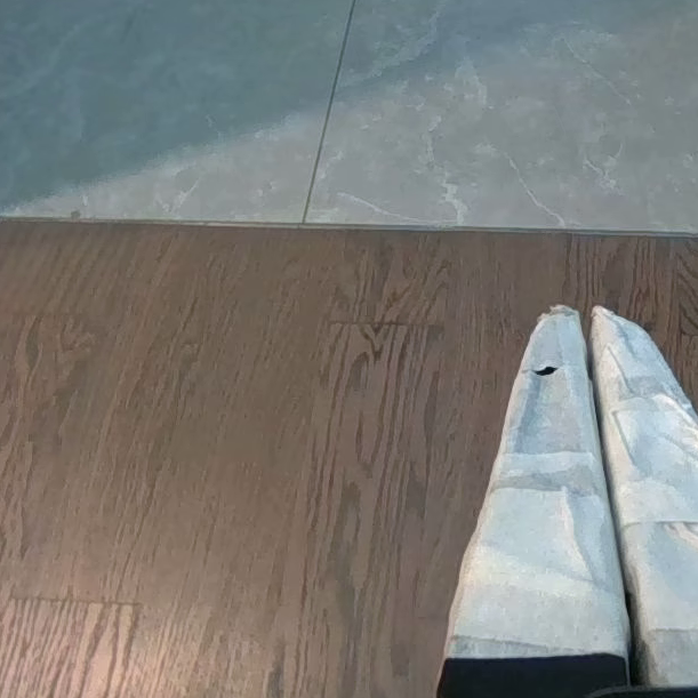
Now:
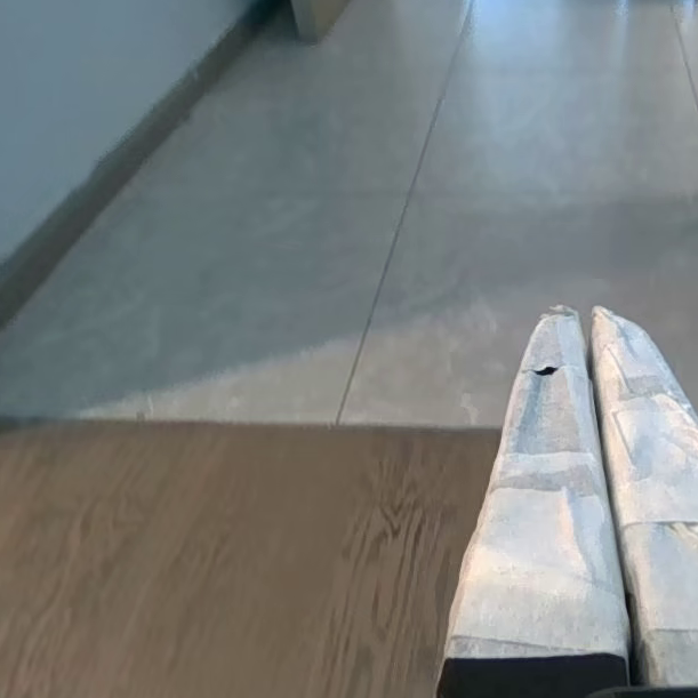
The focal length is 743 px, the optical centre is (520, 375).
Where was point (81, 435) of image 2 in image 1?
[10, 239]
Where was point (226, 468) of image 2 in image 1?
[181, 279]
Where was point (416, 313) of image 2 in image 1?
[389, 79]
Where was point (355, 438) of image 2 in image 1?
[326, 241]
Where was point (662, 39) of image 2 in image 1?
out of view
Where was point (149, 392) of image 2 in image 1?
[81, 184]
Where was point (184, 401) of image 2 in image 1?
[124, 196]
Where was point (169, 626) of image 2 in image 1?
[139, 460]
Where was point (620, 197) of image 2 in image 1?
out of view
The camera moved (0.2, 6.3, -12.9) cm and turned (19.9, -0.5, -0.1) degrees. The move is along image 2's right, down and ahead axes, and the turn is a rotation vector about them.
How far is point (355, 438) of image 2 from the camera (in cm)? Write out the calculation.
Match in image 1: (326, 241)
Lens distortion: small
Corrected for the turn = (326, 241) rotated by (-19.9, 0.5, 0.1) degrees = (333, 501)
Disparity in y = 501 - 438 = 63 px
Pixels from centre = 501 - 375 = 126 px
Depth = (focal length * move down - pixels from centre * move ahead) / disparity = (743 * 6.3 - 126 * (-12.9)) / 63 = (4680.9 - (-1625.4)) / 63 = 6306.3 / 63 = 100.1 cm
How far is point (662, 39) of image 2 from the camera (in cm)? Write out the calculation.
Match in image 1: out of view, so can't triangulate
Depth: about 208.2 cm
